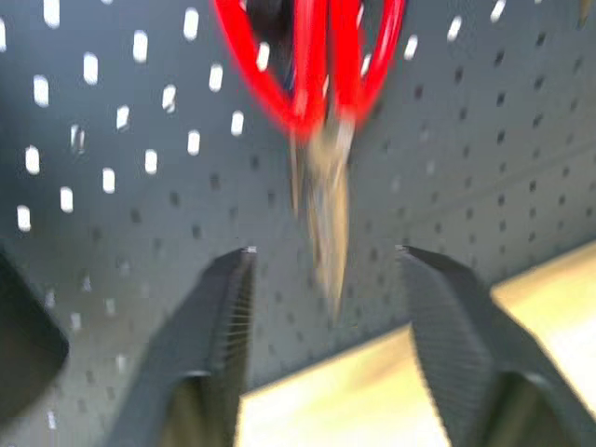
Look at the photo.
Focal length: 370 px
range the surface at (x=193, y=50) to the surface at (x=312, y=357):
22.1 centimeters
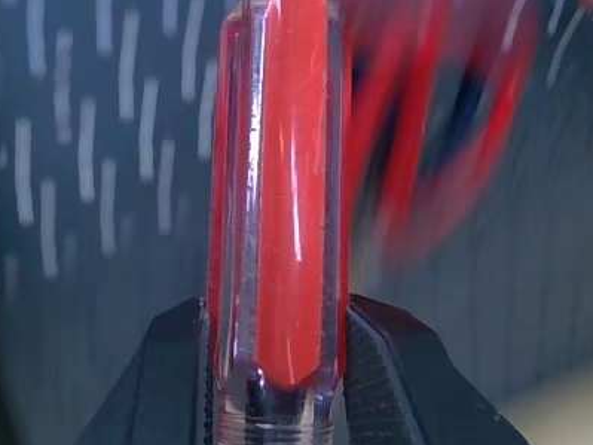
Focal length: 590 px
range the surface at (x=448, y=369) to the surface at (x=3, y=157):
16.5 centimeters
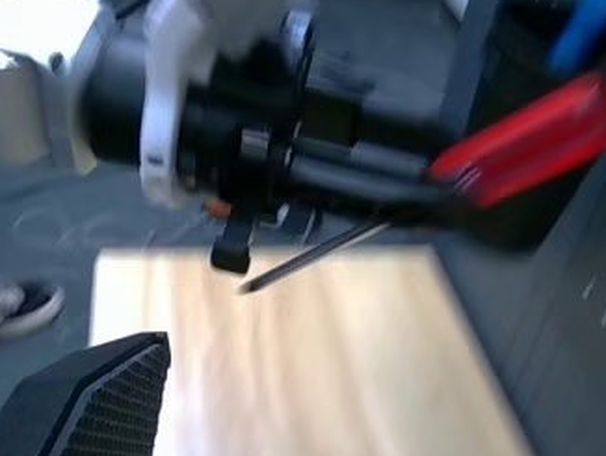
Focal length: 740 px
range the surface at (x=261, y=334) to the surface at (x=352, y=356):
7.0 centimeters
